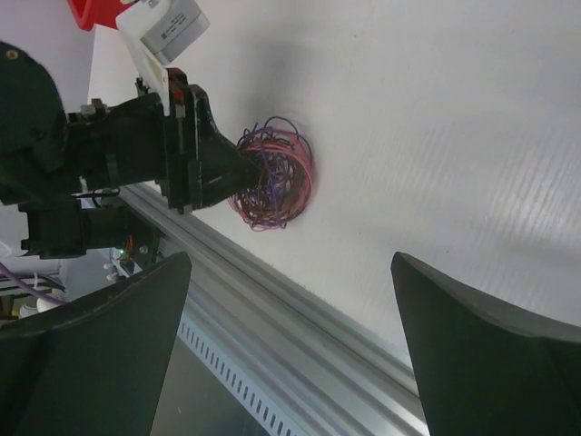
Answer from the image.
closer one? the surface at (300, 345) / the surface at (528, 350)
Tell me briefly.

Closer: the surface at (528, 350)

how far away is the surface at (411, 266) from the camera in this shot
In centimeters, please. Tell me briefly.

It's about 12.9 centimeters away.

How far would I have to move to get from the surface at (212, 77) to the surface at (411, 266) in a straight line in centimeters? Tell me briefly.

~36.8 centimeters

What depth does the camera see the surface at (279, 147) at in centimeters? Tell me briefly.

It's about 31.7 centimeters away.

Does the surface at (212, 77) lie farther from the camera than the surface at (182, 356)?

No

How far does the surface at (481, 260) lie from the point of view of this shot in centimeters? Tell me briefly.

Around 23.4 centimeters.

